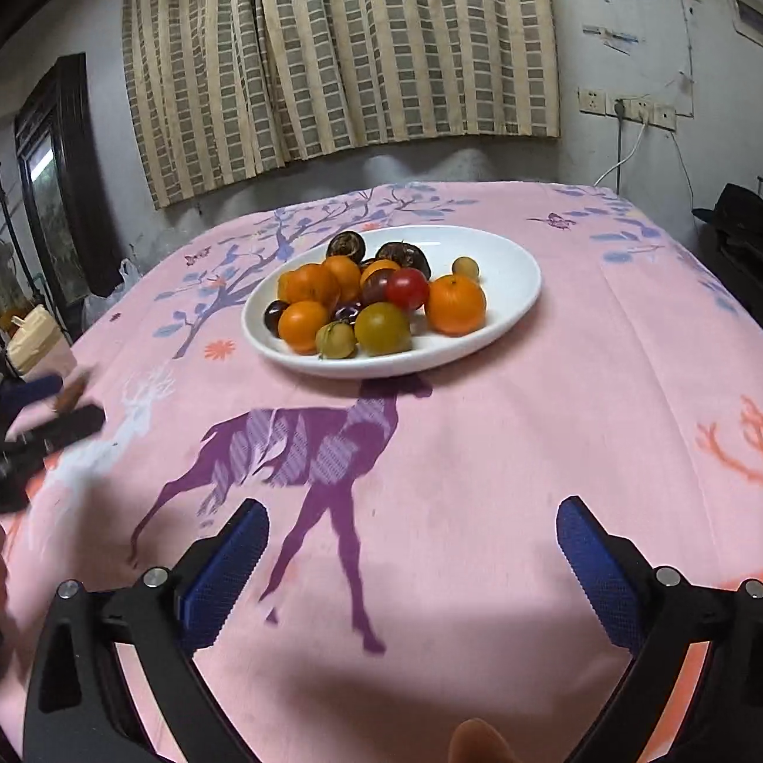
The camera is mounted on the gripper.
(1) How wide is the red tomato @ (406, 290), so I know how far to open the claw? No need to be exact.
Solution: 3 cm or so.
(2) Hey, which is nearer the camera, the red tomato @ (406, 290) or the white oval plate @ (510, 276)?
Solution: The red tomato is in front.
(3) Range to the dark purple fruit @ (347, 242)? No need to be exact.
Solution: Maybe 31 cm.
